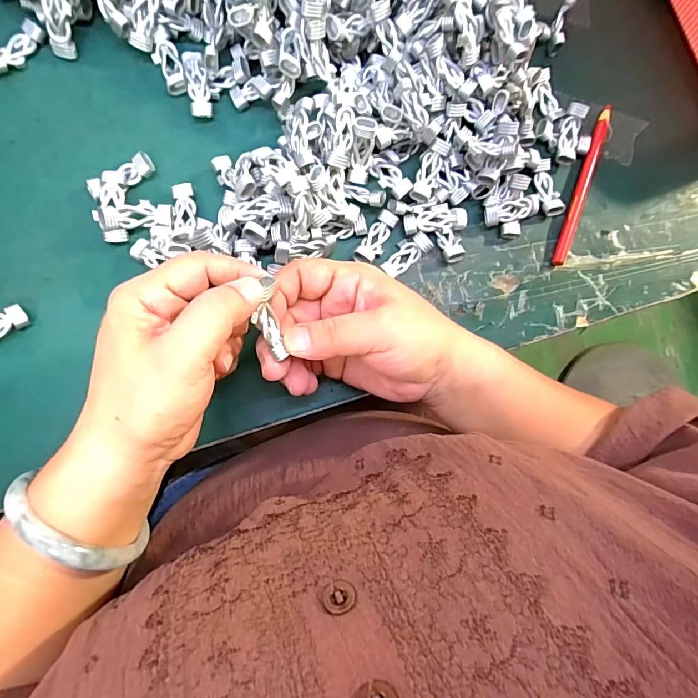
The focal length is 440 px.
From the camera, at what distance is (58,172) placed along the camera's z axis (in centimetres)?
29.8

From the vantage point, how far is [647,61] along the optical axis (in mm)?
360

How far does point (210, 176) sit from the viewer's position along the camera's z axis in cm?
31.1

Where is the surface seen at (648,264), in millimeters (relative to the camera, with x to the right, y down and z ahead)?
(238, -67, 347)

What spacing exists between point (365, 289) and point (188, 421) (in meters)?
0.115

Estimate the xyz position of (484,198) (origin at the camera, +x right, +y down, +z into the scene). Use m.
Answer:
(0.102, -0.113, 0.329)

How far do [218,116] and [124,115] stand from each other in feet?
0.210

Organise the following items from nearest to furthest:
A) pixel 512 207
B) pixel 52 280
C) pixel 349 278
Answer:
pixel 349 278 → pixel 52 280 → pixel 512 207

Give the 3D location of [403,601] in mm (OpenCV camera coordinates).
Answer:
(20, 95, 165)

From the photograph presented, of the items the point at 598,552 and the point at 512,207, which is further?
the point at 512,207

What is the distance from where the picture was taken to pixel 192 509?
296 mm

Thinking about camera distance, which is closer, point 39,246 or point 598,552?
point 598,552

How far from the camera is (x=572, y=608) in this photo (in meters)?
0.155

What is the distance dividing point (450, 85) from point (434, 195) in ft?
0.242

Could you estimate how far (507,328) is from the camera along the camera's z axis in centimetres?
32.8

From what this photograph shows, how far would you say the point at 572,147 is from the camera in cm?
33.9

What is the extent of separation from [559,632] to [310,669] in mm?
86

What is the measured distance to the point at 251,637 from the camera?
15.5 cm

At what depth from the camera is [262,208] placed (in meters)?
0.286

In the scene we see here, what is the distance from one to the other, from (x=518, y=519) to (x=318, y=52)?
306 mm

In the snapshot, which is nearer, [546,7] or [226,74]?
[226,74]

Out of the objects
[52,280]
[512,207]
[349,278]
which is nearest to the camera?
[349,278]

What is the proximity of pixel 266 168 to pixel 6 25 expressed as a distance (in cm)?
21.5
